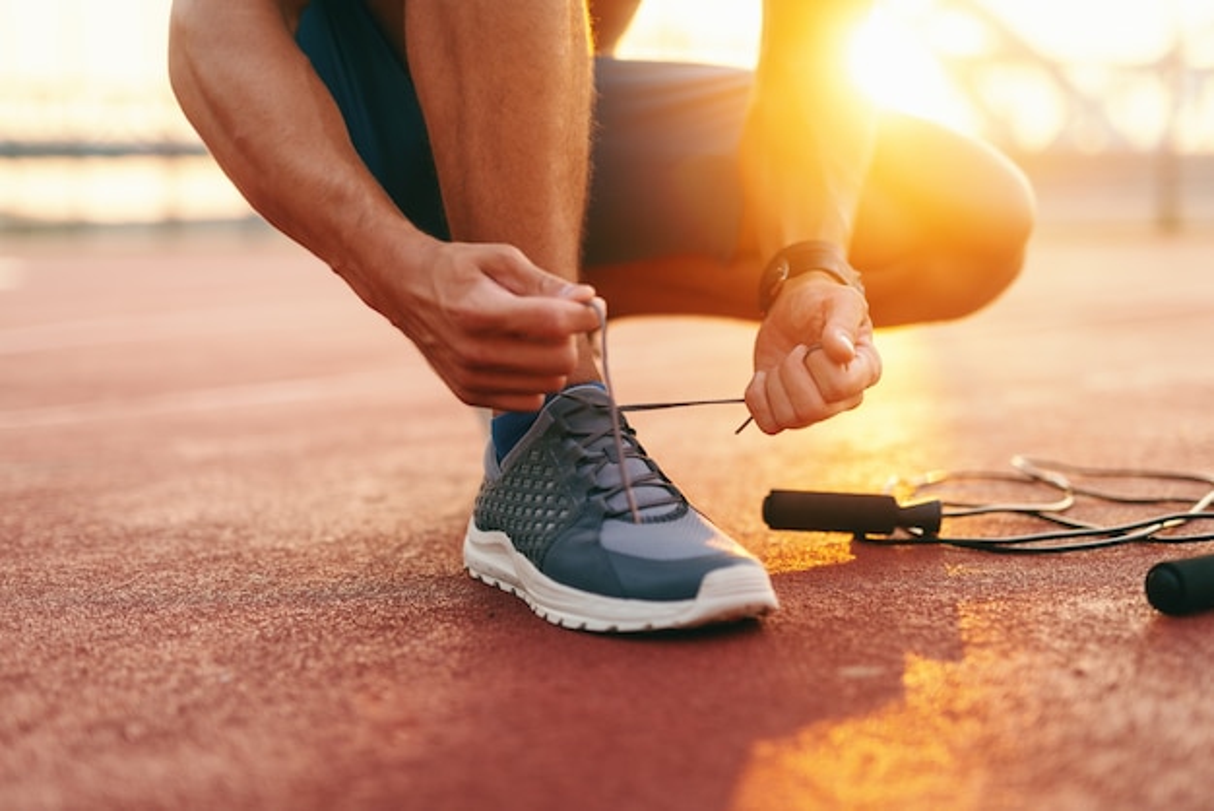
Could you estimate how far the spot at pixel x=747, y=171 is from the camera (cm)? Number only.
214.7
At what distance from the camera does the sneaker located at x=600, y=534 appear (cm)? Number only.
164.0
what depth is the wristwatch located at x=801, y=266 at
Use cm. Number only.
186.8
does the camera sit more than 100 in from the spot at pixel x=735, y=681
nope
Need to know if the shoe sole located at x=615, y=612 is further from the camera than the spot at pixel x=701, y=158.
nope
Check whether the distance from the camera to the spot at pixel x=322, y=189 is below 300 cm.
yep
